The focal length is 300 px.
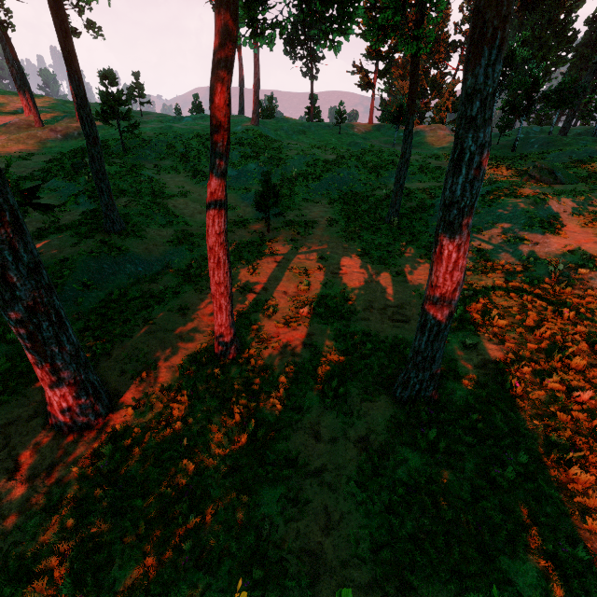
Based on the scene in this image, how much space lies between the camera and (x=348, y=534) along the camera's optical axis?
578 centimetres

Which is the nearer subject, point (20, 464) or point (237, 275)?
point (20, 464)

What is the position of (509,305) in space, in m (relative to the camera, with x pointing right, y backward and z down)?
(7.92, -11.20, 0.26)

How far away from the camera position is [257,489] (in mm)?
6461

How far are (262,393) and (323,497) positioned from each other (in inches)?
121

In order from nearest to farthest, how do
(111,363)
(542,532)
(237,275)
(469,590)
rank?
1. (469,590)
2. (542,532)
3. (111,363)
4. (237,275)

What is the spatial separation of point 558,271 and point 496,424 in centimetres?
771

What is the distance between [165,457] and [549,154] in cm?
3710

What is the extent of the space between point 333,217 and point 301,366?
13922 mm

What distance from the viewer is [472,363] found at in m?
8.93

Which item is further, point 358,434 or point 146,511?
point 358,434

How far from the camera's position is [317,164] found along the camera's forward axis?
28.2 metres

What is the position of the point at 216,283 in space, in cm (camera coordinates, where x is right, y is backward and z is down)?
(-227, -831, -43)

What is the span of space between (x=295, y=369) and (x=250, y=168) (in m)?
21.5

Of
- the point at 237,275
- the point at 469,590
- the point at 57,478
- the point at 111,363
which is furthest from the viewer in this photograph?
the point at 237,275

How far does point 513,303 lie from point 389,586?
10.1m

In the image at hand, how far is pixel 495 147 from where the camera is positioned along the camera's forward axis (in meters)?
33.0

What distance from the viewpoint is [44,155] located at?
92.0 feet

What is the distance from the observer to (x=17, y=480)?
20.9 ft

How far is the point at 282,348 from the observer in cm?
1020

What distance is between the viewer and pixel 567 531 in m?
5.43

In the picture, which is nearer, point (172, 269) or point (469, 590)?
point (469, 590)

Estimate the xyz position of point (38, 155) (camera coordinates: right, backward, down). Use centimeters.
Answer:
(-2423, -2784, -1336)
